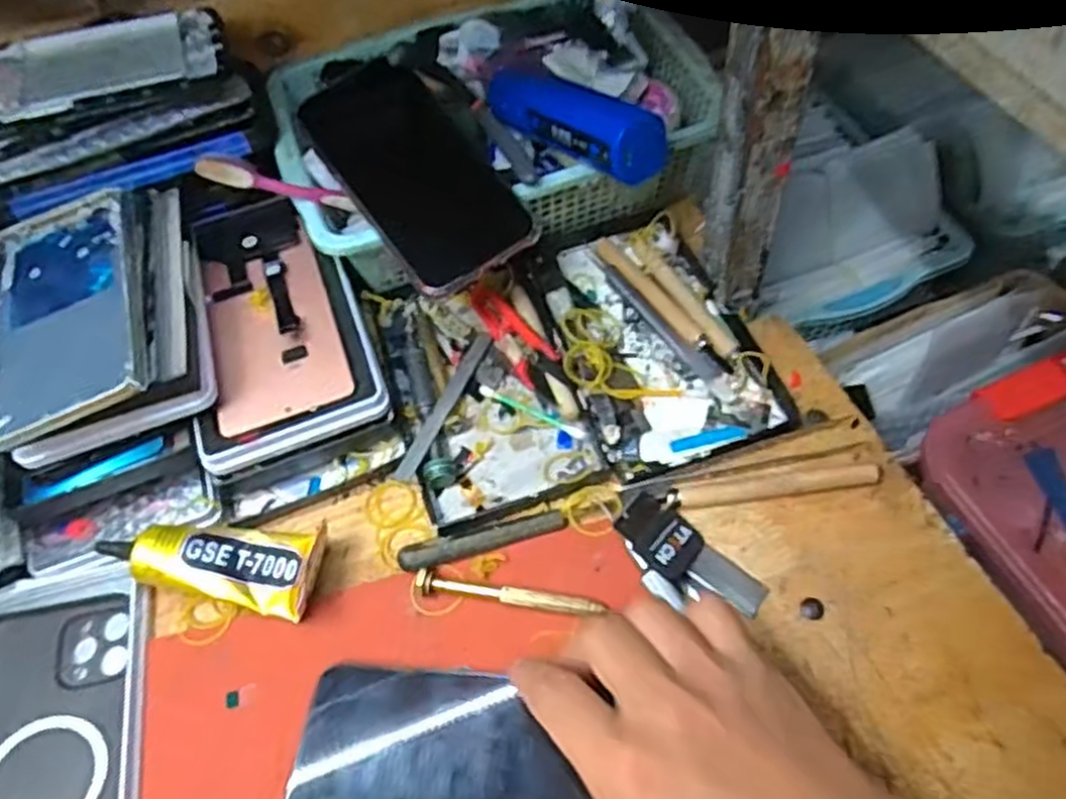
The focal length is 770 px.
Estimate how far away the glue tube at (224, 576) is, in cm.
39.7
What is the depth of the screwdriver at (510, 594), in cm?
37.4
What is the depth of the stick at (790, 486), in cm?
40.0
